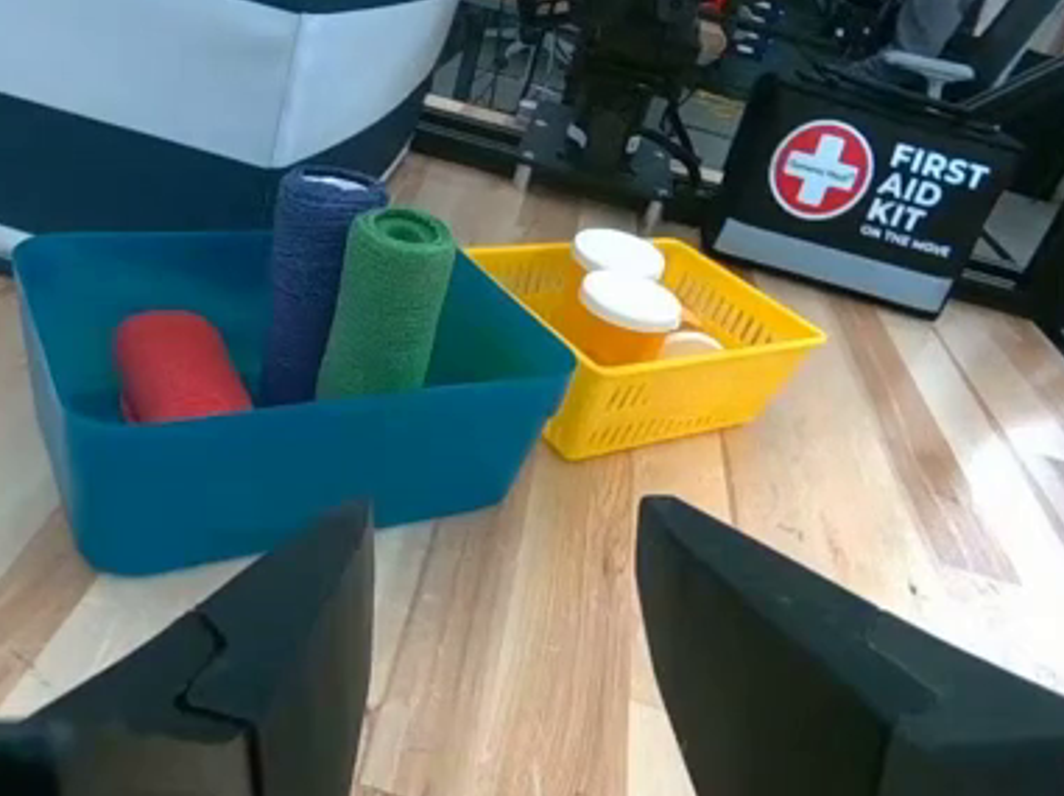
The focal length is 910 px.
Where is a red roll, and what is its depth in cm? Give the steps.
Pixel: (182, 367)
Opposite edges: (119, 371), (227, 357)
Size in the image = √((227 - 119)² + (371 - 357)²) = 109 px
Real size ≈ 4.0 cm
Depth = focal length × real size / size in the image = 910 × 4.0 / 109 = 33.4 cm
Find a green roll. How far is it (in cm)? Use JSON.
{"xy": [386, 305], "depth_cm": 31.2}
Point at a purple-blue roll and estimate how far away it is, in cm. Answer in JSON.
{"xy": [319, 272], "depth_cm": 33.8}
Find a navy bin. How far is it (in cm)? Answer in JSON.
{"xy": [96, 26], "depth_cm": 36.1}
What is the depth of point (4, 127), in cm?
39.6
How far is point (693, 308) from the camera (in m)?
0.499
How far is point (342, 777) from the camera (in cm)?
8.4
